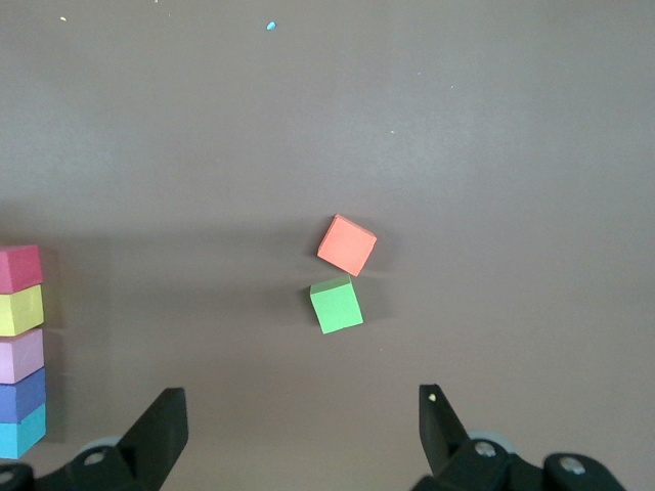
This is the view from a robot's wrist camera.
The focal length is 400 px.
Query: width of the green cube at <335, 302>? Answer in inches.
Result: 2.3 inches
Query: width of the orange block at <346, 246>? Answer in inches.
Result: 2.5 inches
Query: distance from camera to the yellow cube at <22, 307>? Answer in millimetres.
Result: 569 millimetres
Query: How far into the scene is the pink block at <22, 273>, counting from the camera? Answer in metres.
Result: 0.564 metres
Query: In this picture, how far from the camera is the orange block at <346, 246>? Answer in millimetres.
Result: 530 millimetres
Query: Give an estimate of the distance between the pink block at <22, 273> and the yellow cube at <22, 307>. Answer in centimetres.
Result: 5.0 centimetres
